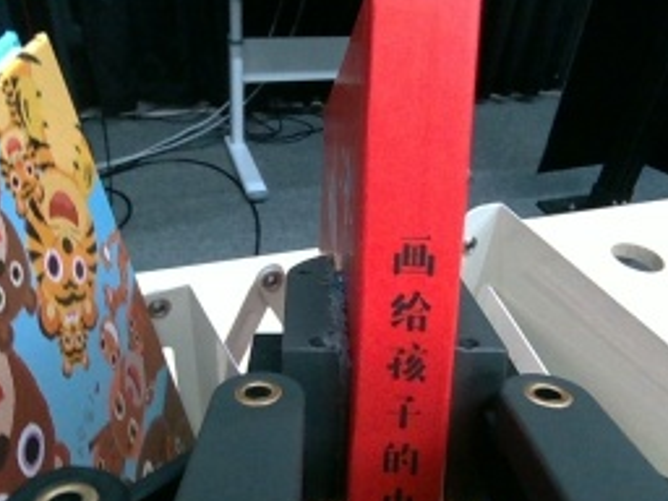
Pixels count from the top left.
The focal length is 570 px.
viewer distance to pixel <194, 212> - 69.6 in
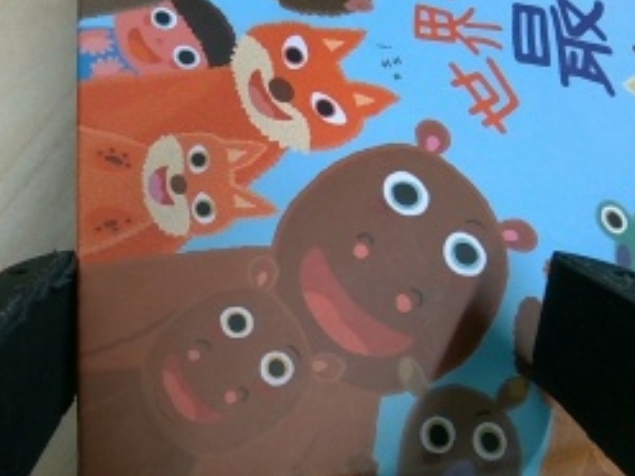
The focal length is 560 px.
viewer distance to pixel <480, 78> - 4.5 in
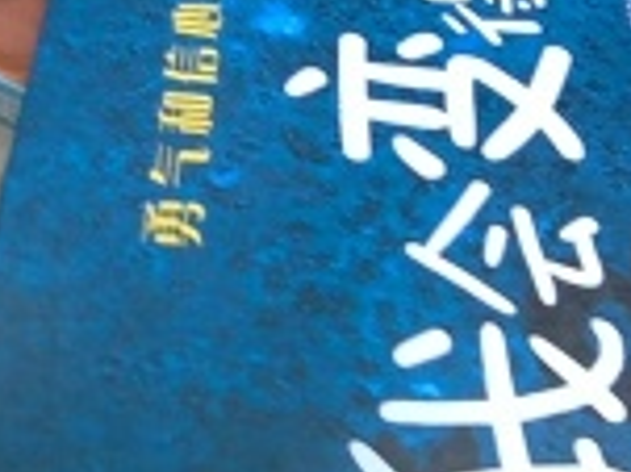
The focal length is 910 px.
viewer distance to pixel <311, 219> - 4.0 in
